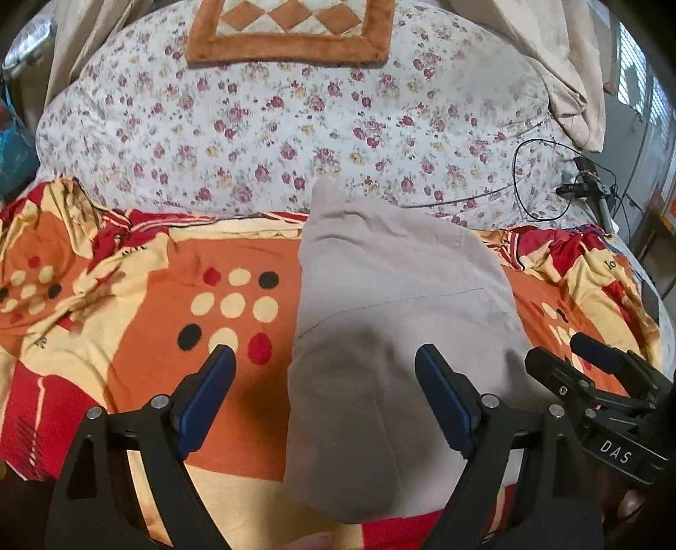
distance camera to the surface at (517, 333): 16.4 cm
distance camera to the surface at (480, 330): 17.2 cm
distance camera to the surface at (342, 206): 27.7 cm
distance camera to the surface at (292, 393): 16.1 cm
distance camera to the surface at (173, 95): 35.9 cm
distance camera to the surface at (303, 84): 38.8 cm
